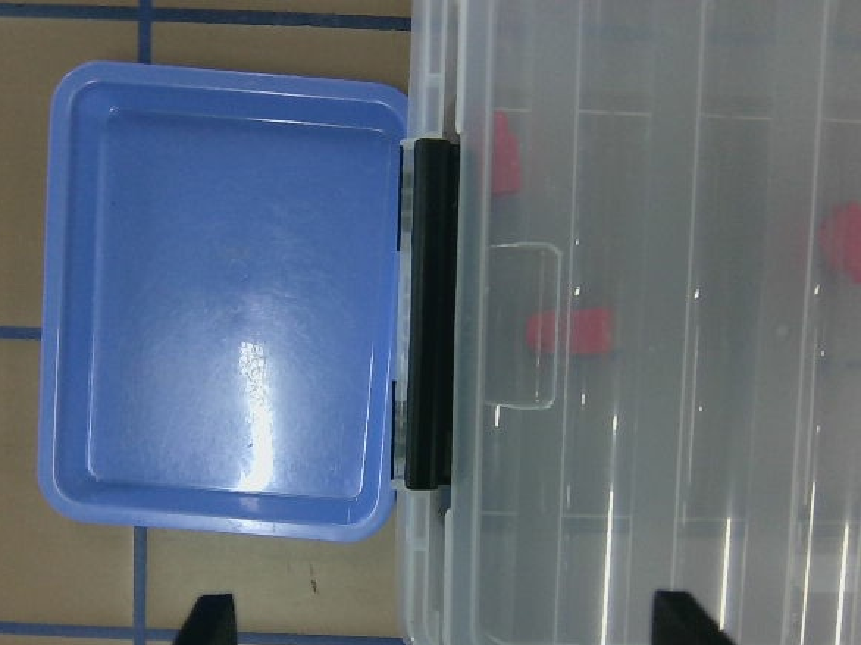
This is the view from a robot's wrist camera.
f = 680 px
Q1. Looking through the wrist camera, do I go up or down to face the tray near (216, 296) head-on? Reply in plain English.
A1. Move up in the image.

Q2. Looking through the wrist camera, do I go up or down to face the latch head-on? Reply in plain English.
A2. Move up in the image.

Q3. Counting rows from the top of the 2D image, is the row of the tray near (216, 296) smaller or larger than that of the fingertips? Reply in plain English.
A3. The row number is smaller for the tray near (216, 296).

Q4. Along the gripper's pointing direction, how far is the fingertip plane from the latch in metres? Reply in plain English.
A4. Still 0.186 metres.

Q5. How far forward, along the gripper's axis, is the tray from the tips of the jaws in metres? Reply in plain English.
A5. 0.361 metres in the pointing direction.

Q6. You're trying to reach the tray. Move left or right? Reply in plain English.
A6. Left for the tray.

